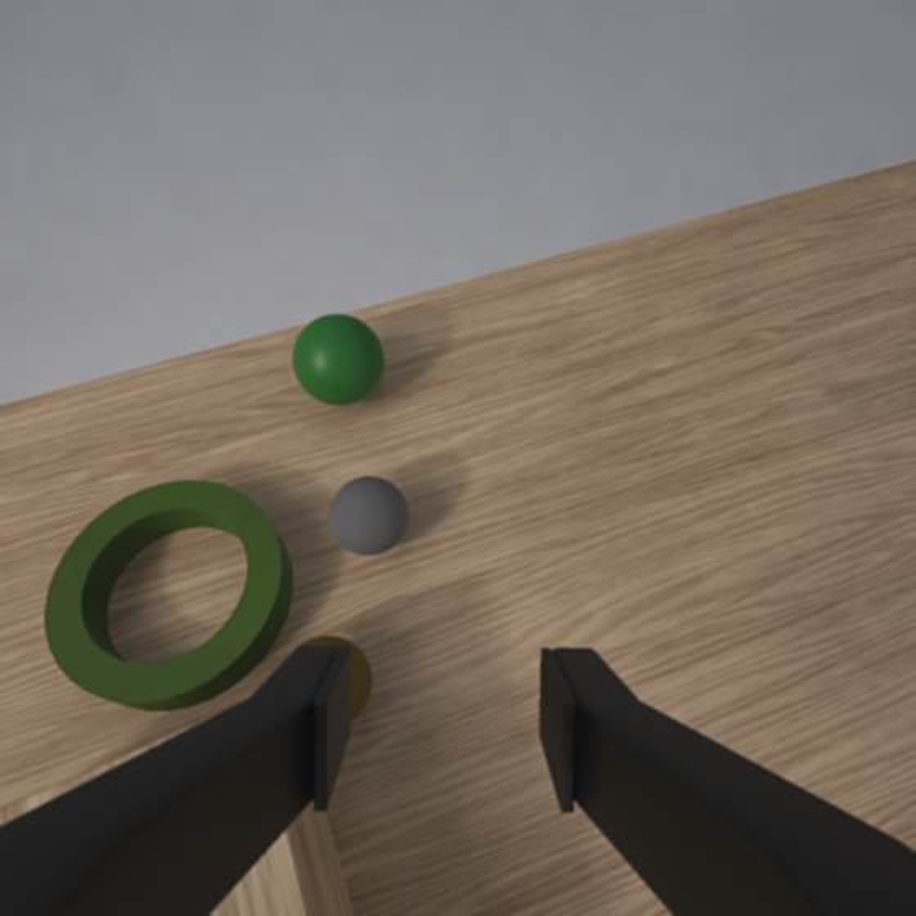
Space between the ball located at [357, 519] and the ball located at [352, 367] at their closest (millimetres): 53
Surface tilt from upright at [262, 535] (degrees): 90
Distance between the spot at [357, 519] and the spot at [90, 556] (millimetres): 130
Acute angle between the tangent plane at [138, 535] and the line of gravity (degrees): 0
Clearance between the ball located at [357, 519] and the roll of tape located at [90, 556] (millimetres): 26
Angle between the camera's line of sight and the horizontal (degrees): 59
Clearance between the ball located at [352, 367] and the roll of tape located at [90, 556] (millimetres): 68
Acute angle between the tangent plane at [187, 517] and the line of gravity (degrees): 0
